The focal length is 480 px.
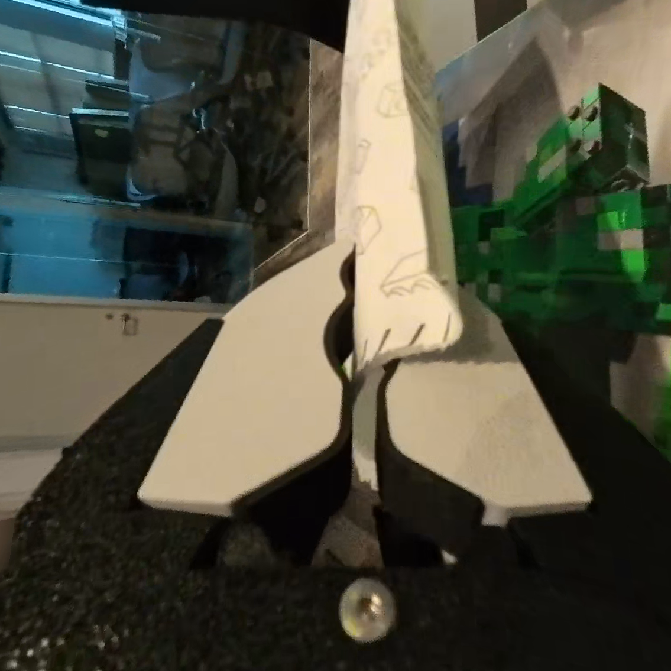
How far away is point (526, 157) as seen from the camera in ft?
0.578

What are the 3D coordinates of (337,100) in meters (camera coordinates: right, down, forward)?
(0.016, -1.198, 2.265)

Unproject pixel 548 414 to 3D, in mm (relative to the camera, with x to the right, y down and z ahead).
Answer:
(35, 12, 77)

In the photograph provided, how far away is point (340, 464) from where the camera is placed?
2.97 inches

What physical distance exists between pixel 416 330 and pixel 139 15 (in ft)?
12.941

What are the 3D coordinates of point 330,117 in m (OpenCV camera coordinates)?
(-0.020, -1.144, 2.342)

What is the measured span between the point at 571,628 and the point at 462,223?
0.182 metres

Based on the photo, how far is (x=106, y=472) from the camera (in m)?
0.072

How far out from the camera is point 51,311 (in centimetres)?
327.6

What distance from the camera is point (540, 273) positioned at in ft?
0.558

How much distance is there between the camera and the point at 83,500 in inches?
2.71

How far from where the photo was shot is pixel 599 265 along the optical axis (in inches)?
5.79

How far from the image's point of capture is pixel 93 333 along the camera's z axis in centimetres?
337.7

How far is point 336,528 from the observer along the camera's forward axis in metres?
2.197
